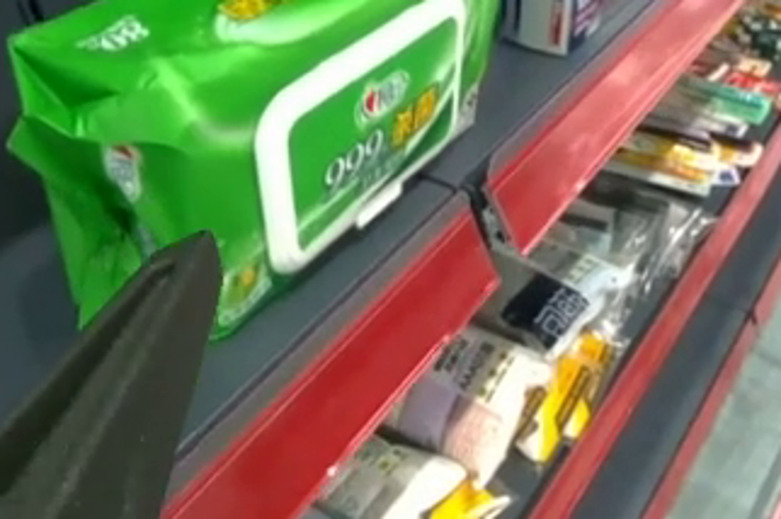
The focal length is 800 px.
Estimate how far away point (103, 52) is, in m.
0.237
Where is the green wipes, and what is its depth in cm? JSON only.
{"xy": [277, 83], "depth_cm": 24.7}
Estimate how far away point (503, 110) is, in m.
0.404
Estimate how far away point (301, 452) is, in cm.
28.6
